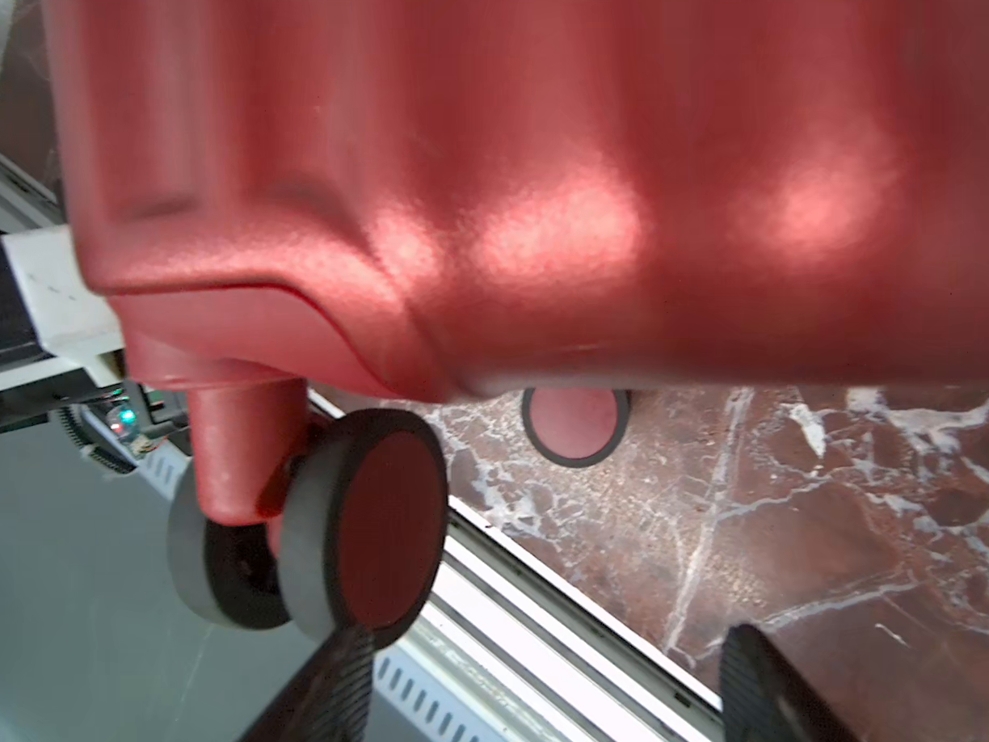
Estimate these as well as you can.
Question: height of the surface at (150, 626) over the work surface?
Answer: 0.0 centimetres.

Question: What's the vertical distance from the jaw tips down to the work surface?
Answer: 22.5 centimetres.

